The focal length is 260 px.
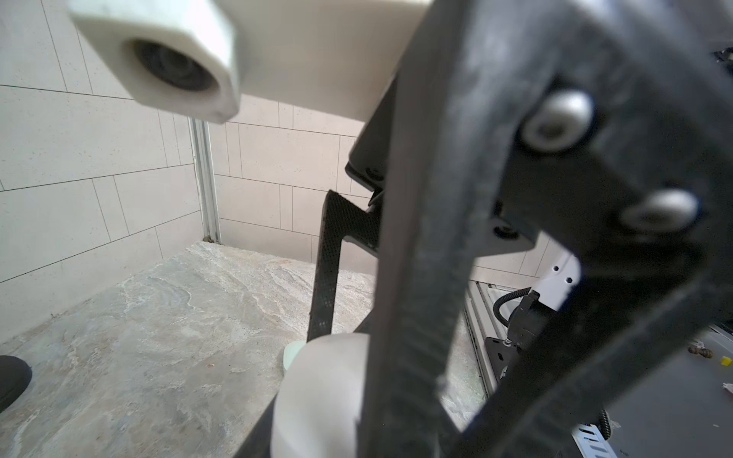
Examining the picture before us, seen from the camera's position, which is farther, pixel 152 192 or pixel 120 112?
pixel 152 192

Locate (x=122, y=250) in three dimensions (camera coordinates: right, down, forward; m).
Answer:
(-0.501, 0.014, 0.554)

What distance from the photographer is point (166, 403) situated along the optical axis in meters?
0.328

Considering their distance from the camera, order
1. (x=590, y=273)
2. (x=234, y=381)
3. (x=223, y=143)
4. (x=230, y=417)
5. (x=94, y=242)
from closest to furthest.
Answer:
(x=590, y=273) → (x=230, y=417) → (x=234, y=381) → (x=94, y=242) → (x=223, y=143)

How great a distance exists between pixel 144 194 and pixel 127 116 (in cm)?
15.1

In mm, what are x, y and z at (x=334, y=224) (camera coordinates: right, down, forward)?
(-9, -8, 120)

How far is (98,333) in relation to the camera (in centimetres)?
41.3

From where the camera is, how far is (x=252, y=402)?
0.340m

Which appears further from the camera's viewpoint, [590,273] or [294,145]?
[294,145]

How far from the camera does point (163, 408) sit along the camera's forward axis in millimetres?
323

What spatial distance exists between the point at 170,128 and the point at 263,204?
265mm

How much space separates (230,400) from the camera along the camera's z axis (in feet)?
1.115

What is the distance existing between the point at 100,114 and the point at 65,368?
41.0 centimetres

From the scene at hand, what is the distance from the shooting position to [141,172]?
0.566 meters

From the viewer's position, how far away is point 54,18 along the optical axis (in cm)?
39.8

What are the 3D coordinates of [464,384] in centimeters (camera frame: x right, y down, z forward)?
(17.3, 20.5, 39.9)

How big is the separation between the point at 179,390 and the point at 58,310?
1.085 feet

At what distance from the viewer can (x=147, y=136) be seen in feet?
1.848

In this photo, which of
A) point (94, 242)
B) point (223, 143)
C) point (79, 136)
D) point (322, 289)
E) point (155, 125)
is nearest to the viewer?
point (322, 289)

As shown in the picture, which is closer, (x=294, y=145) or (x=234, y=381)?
(x=234, y=381)

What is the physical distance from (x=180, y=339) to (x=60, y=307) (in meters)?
0.256

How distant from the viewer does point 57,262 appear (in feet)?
1.474

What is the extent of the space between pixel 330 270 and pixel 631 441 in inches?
19.69
